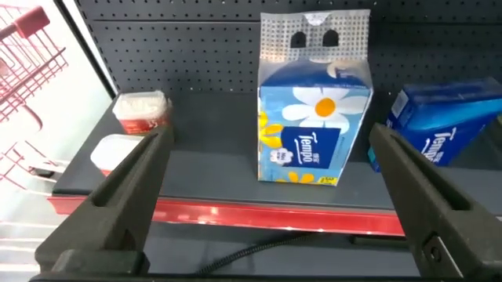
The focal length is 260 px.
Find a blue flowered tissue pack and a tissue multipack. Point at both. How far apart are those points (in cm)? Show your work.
Blue flowered tissue pack: pixel (316, 87), depth ~ 30.1 cm
Tissue multipack: pixel (441, 113), depth ~ 36.3 cm
Offset across the image ~ 19.5 cm
Depth offset = 36.3 - 30.1 = 6.2 cm
Distance = sqrt(offset across the image**2 + depth offset**2) = sqrt(19.5**2 + 6.2**2) = 20.5 cm
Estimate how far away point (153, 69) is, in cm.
59.6
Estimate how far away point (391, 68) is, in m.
0.543
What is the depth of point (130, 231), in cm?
8.3
